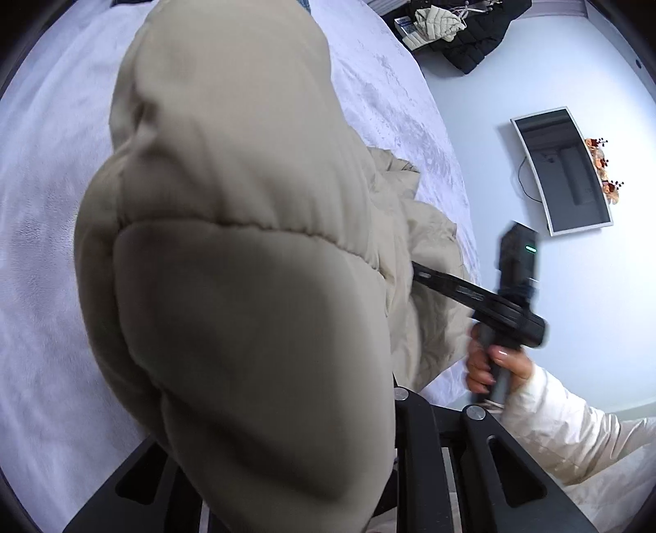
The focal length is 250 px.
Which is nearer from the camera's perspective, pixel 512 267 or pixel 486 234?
pixel 512 267

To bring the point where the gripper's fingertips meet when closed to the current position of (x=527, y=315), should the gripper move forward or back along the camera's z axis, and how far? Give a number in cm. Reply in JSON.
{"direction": "forward", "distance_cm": 3.9}

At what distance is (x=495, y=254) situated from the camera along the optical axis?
1261 millimetres

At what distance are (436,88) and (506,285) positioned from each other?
1979 millimetres

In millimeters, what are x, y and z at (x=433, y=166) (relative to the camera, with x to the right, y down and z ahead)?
(288, -314, 612)

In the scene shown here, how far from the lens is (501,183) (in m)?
1.186

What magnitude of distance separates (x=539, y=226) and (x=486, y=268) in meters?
0.430

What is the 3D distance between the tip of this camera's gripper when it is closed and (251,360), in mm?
87

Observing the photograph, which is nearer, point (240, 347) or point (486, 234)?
point (240, 347)

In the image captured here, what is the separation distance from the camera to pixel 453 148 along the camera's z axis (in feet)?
4.547

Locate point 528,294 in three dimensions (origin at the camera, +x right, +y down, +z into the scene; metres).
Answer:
(0.177, 0.013, 0.175)

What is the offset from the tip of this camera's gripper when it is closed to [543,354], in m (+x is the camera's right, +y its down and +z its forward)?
(1.166, 0.371, 0.848)

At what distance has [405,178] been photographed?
0.330 meters

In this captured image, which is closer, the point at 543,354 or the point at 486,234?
the point at 543,354

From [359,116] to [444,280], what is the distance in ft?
1.149

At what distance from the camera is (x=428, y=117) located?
69.6 centimetres

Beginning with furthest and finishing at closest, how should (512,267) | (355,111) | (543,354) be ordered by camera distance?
(543,354), (355,111), (512,267)

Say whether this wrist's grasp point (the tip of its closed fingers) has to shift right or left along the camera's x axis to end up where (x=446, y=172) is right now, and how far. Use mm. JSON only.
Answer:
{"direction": "right", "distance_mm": 355}

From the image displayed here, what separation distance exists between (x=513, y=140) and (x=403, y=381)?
1.649 metres

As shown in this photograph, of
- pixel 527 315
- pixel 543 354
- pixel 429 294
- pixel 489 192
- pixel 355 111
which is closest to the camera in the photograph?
pixel 527 315

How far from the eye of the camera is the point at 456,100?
1302mm

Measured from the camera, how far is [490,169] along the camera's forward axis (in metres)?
1.228

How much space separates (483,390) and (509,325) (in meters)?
0.076

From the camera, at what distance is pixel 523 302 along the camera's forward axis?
0.179 m

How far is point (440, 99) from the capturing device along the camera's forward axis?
1.389m

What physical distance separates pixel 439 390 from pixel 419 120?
734 millimetres

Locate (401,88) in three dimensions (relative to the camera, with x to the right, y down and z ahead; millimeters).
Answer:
(236, -631, 638)
